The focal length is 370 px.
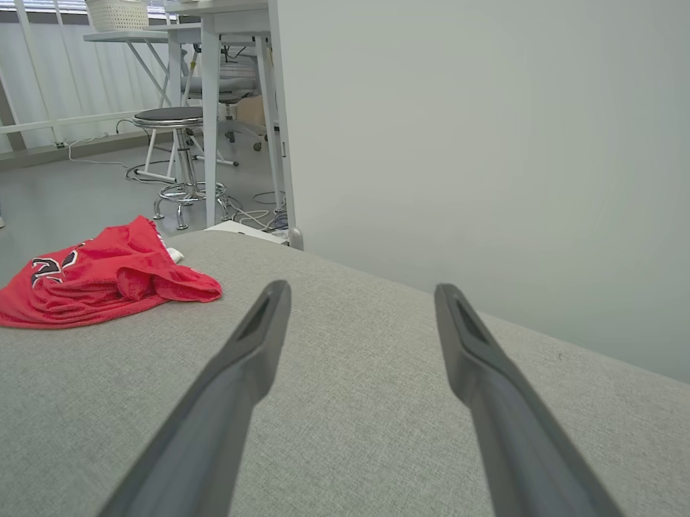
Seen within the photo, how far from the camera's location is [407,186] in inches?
26.16

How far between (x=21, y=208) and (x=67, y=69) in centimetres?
130.5

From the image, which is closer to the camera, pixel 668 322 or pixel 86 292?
pixel 86 292

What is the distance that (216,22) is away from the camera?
1.028 m

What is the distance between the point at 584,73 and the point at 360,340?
0.428m

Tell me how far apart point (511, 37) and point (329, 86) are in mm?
334

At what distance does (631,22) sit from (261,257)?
0.548m

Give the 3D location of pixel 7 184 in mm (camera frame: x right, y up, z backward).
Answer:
(-2030, 447, -2131)

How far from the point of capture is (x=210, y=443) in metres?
0.064

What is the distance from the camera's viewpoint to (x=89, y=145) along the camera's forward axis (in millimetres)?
2666

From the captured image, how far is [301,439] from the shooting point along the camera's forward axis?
27.5cm

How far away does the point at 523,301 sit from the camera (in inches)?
23.81

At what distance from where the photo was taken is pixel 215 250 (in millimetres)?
572

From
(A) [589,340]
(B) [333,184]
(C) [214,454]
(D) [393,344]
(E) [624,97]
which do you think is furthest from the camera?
(B) [333,184]

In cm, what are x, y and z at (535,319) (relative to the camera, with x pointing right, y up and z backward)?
(32.1, -10.3, -60.3)

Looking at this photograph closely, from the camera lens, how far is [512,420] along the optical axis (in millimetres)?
67

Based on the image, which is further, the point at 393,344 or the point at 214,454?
the point at 393,344

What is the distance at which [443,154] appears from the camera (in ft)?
1.962

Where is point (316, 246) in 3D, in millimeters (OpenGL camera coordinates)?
(-70, 30, -903)

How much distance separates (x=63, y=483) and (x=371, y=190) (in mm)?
611

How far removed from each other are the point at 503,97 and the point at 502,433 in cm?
54.8

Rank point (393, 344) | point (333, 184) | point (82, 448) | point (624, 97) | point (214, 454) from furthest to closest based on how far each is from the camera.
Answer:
1. point (333, 184)
2. point (624, 97)
3. point (393, 344)
4. point (82, 448)
5. point (214, 454)

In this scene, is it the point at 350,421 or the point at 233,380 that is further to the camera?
the point at 350,421
